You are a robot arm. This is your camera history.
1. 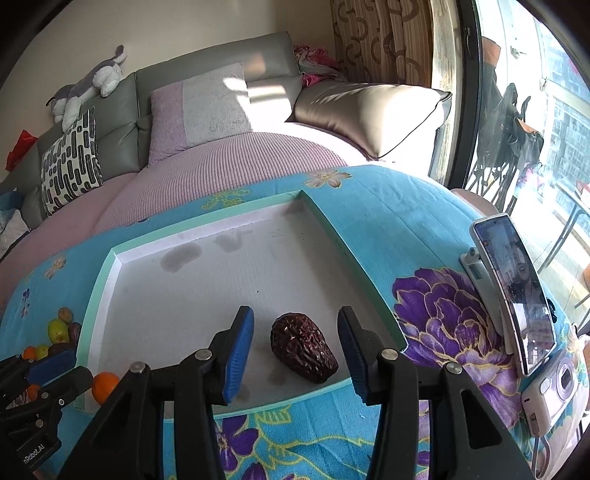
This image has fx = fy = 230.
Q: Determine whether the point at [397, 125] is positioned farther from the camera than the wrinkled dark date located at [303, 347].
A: Yes
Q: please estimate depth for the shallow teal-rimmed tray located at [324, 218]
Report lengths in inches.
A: 9
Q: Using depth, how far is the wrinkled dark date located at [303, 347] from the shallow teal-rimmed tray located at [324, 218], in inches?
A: 6
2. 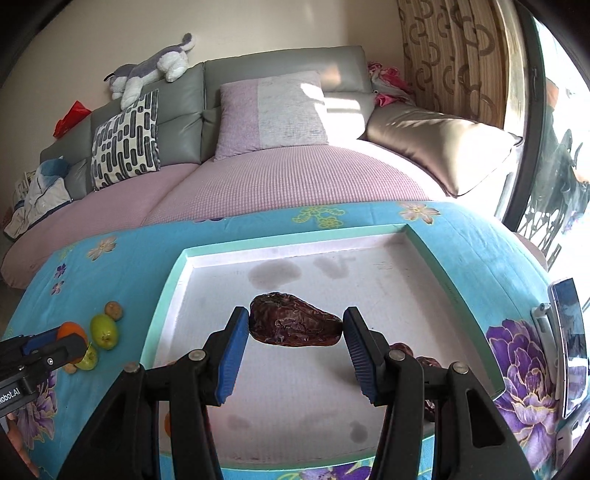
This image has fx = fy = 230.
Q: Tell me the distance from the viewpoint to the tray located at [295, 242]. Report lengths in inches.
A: 11
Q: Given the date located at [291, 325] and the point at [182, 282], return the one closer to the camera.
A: date located at [291, 325]
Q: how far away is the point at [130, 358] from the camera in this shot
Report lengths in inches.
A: 7
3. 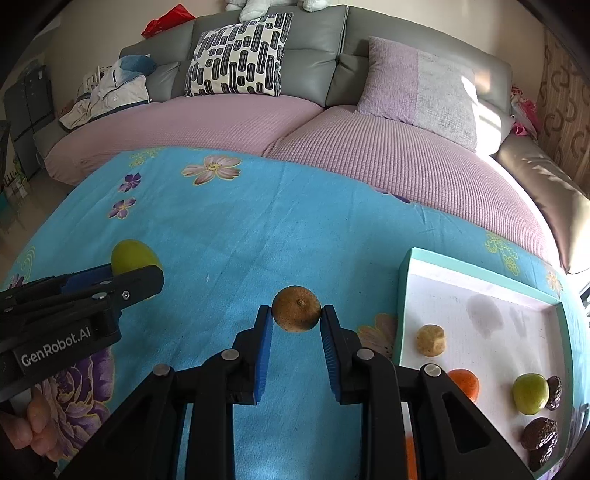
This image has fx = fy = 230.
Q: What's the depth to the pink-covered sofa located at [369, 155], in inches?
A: 14
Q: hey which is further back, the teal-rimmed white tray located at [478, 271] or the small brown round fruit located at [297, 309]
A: teal-rimmed white tray
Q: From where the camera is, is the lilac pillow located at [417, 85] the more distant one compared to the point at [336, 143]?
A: Yes
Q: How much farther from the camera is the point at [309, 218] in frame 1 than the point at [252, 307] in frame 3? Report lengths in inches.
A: 4
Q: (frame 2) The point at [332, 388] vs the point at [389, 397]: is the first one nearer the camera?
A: No
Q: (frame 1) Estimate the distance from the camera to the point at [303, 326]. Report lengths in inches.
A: 6
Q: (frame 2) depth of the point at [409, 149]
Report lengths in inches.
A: 22
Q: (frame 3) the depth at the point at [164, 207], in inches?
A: 9
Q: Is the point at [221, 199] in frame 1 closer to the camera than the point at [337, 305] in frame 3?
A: No
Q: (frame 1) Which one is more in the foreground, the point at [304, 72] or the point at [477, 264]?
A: point at [477, 264]
